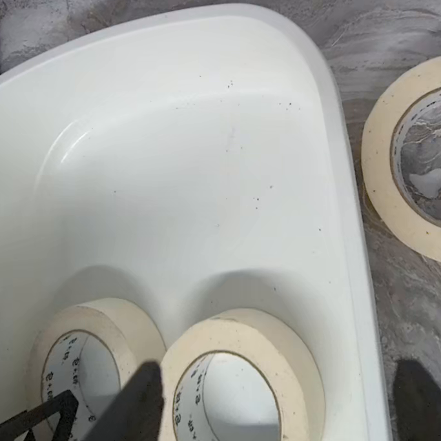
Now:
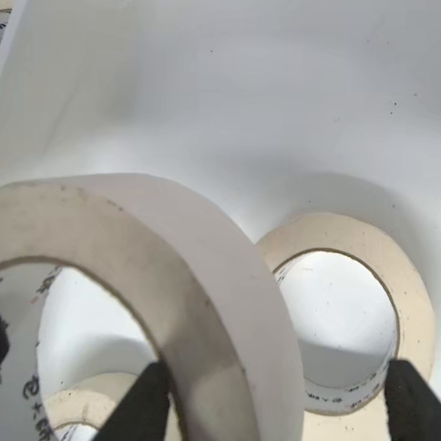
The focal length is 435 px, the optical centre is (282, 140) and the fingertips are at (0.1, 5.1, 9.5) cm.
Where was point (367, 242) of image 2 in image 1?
[241, 338]
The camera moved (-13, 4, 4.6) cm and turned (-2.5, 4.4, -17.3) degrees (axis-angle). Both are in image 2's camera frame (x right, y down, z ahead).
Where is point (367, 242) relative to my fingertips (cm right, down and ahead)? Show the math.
Match in image 1: (241, 338)
Lens distortion: small
Corrected for the turn = (241, 338) rotated by (2.5, -4.4, 17.3) degrees = (154, 293)
Parallax in x = 154 − 367 = -213 px
Pixels from centre = 154 − 282 = -128 px
Depth = (focal length × move right − pixels from centre × move ahead) ÷ parallax = (435 × (-13) − (-128) × 4.6) ÷ (-213) = (-5655 − (-588.8)) ÷ (-213) = -5066.2 ÷ (-213) = 23.8 cm
Right of the camera ≈ 4.7 cm
Down from the camera ≈ 5.2 cm
Offset = (right, down, depth) − fingertips = (4.7, 5.2, 23.8) − (0.1, 5.1, 9.5) = (4.6, 0.1, 14.3) cm
Between the fingers? no
